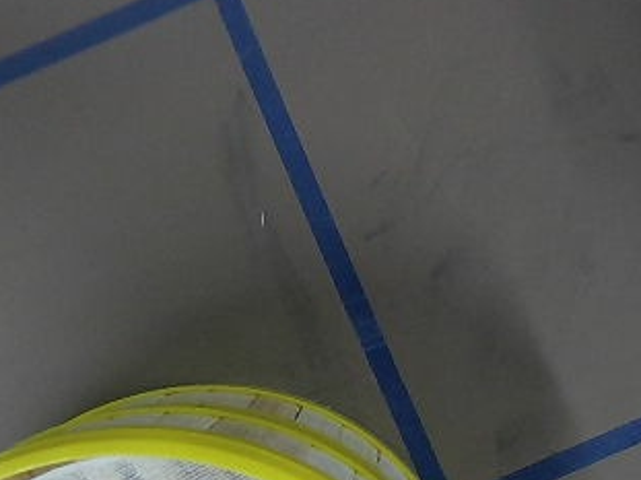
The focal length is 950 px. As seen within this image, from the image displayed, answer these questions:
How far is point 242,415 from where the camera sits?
1.060 ft

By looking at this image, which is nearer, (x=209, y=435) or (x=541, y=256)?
(x=209, y=435)

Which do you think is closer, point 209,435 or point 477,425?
point 209,435

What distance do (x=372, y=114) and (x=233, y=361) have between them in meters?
0.117

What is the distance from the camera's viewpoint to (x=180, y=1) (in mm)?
404

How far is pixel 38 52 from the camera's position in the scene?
0.407m

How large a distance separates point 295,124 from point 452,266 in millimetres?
87

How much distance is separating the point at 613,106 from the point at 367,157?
0.339 ft

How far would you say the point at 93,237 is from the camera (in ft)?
1.325

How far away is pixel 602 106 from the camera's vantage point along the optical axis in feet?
1.277

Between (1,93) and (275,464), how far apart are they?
216 mm

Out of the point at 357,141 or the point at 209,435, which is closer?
the point at 209,435

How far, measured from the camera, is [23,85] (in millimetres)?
408

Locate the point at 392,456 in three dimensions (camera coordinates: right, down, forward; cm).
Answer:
(2.9, 8.8, 38.1)

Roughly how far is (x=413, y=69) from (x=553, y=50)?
58mm

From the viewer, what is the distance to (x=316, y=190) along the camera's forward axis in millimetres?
397

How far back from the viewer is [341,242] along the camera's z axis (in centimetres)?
39.6

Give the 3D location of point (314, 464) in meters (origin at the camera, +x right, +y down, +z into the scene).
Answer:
(-0.002, 0.070, 0.296)

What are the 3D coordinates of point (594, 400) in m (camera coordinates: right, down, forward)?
(0.114, 0.067, 0.386)

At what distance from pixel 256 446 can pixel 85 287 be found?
151 millimetres

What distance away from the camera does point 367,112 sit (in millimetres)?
397
